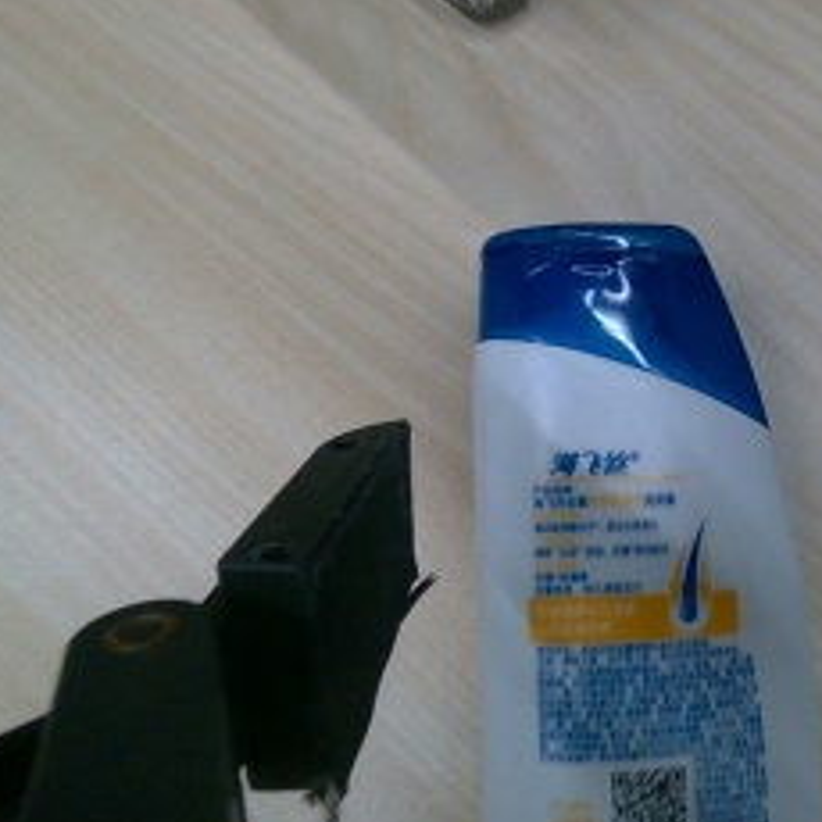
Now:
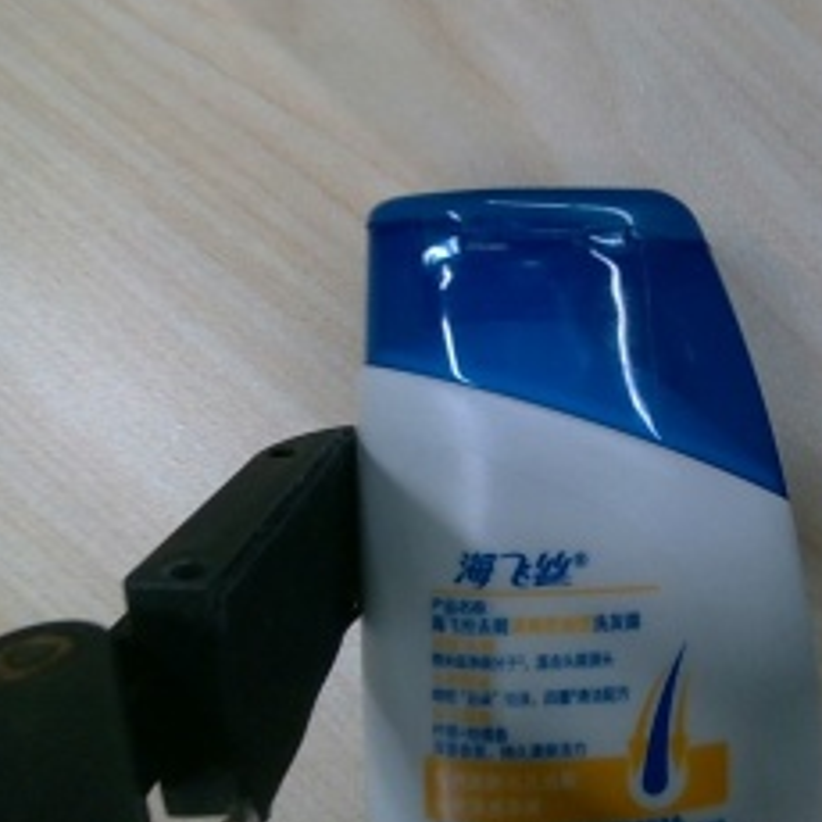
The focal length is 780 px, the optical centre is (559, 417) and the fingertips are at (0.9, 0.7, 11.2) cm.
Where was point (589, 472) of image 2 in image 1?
[638, 400]
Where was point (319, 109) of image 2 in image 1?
[428, 186]
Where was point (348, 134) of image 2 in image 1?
[448, 203]
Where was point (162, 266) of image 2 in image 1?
[312, 296]
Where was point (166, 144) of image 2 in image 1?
[316, 211]
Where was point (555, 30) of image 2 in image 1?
[592, 135]
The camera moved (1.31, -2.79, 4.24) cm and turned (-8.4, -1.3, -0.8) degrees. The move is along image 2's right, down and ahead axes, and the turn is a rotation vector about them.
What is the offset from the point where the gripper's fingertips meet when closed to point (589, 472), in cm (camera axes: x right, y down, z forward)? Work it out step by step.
Match in image 1: (638, 400)
Lens distortion: small
Without the rotation = (638, 400) rotated by (8.4, 1.3, 0.8) degrees = (658, 285)
Parallax in y = 285 - 472 = -187 px
Pixels from centre = 285 - 417 = -132 px
Depth = (focal length * move down - pixels from centre * move ahead) / parallax = (780 * (-2.79) - (-132) * 4.24) / (-187) = (-2176.2 - (-559.68)) / (-187) = -1616.52 / (-187) = 8.6 cm
Right of the camera = (x - centre x) * depth / focal length = (589 - 559) * 8.6 / 780 = 0.3 cm
Down from the camera = (y - centre y) * depth / focal length = (472 - 417) * 8.6 / 780 = 0.6 cm
From the fingertips = (right, down, depth) - fingertips = (0.3, 0.6, 8.6) - (0.9, 0.7, 11.2) = (-0.6, -0.1, -2.6) cm
If I closed now, would that point be between the fingertips? yes
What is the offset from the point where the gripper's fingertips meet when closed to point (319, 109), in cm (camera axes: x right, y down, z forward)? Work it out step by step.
Match in image 1: (428, 186)
Lens distortion: small
Without the rotation = (428, 186) rotated by (8.4, 1.3, 0.8) degrees = (443, 54)
Parallax in x = 443 - 319 = 124 px
Pixels from centre = 443 - 559 = -116 px
Depth = (focal length * move right - pixels from centre * move ahead) / parallax = (780 * 1.31 - (-116) * 4.24) / 124 = (1021.8 - (-491.84)) / 124 = 1513.64 / 124 = 12.2 cm
Right of the camera = (x - centre x) * depth / focal length = (319 - 559) * 12.2 / 780 = -3.8 cm
Down from the camera = (y - centre y) * depth / focal length = (109 - 417) * 12.2 / 780 = -4.8 cm
From the fingertips = (right, down, depth) - fingertips = (-3.8, -4.8, 12.2) - (0.9, 0.7, 11.2) = (-4.7, -5.5, 1.0) cm
If I closed now, would that point be between the fingertips? no
